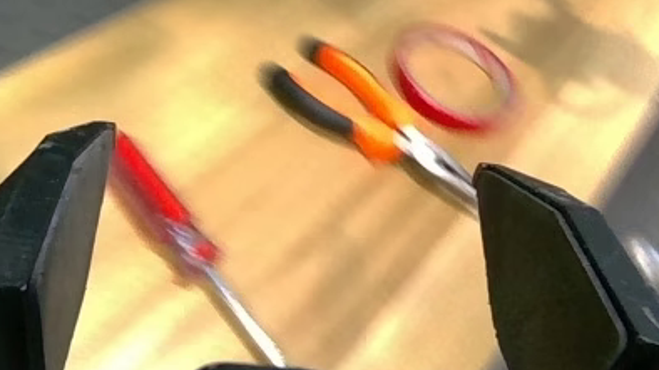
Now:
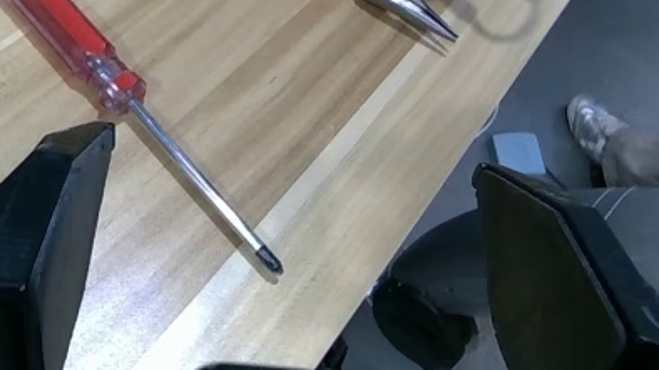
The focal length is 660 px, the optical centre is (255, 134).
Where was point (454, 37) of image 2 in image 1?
hidden
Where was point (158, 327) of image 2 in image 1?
out of view
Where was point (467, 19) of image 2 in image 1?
hidden
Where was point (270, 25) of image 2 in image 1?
[330, 195]
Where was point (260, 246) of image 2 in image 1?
out of view
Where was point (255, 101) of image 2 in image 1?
[315, 268]
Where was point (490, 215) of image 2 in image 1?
on the gripper
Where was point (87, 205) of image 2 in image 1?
on the gripper
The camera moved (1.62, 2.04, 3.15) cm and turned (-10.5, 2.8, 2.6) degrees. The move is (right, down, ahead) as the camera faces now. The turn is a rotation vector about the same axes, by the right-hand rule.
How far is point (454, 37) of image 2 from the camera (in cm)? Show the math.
Same point in image 1: hidden, so can't triangulate
Depth ≈ 34.8 cm
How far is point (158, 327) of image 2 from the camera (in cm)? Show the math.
Same point in image 1: out of view, so can't triangulate
Depth ≈ 25.4 cm
